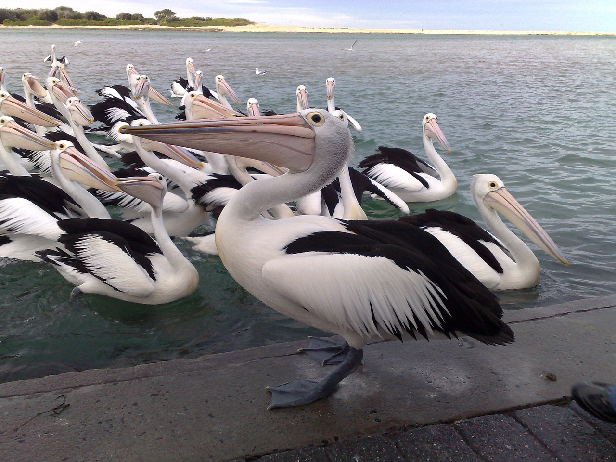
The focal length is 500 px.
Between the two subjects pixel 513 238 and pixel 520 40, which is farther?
pixel 520 40

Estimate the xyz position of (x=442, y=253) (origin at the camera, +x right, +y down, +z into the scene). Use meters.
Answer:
(0.58, 0.10, 2.18)

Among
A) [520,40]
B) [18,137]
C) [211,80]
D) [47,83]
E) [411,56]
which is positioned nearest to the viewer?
[18,137]

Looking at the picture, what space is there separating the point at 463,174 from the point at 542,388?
5106 mm

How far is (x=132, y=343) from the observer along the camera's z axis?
3.17 meters

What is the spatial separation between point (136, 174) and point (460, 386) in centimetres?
325

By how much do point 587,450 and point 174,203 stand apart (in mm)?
3459

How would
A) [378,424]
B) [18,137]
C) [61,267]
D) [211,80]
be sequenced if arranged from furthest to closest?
1. [211,80]
2. [18,137]
3. [61,267]
4. [378,424]

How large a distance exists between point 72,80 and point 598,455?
604 inches

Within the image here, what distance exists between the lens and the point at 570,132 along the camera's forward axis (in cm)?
892

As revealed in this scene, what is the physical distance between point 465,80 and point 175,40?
1148 inches

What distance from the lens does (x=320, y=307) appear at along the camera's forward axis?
199 cm

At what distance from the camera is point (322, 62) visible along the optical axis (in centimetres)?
2219

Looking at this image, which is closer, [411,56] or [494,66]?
[494,66]

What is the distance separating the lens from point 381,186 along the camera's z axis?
5.45 m

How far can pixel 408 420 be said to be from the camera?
196 cm

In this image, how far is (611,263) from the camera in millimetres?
4348

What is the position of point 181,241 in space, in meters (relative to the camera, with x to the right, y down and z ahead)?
(-1.15, 0.10, 4.59)

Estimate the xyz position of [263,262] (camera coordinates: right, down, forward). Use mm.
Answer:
(-182, 129, 2053)

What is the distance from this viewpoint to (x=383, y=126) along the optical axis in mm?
9570

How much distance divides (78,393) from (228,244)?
86 centimetres

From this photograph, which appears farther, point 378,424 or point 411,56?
point 411,56

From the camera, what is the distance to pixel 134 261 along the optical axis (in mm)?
3332
